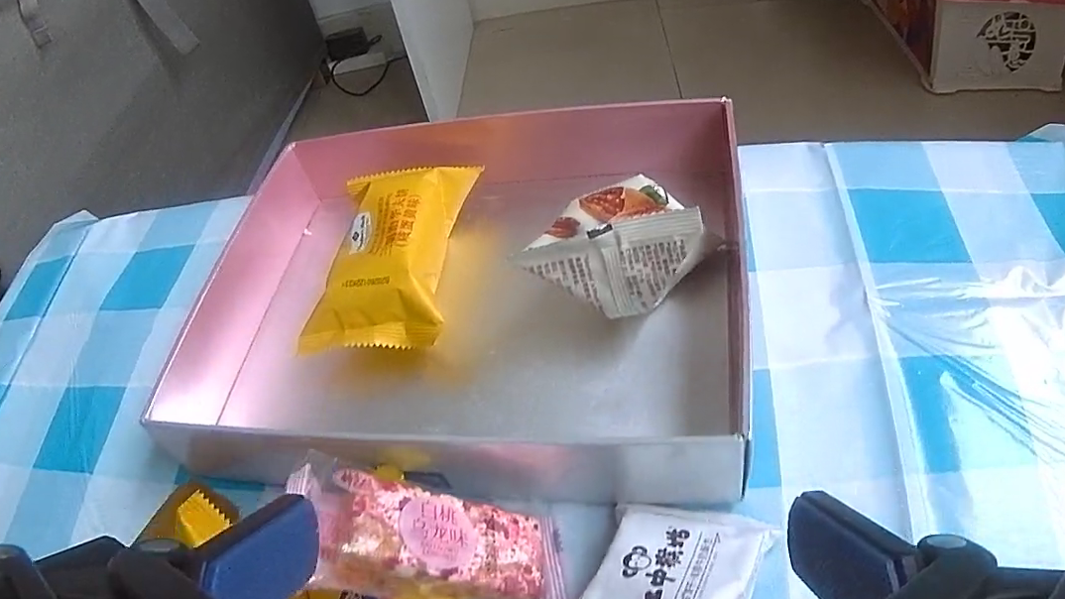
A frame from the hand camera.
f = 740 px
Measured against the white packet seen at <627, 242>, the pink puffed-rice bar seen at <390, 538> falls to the left in the image.
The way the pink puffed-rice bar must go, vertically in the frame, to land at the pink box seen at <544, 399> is up.
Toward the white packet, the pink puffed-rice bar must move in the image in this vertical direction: up.
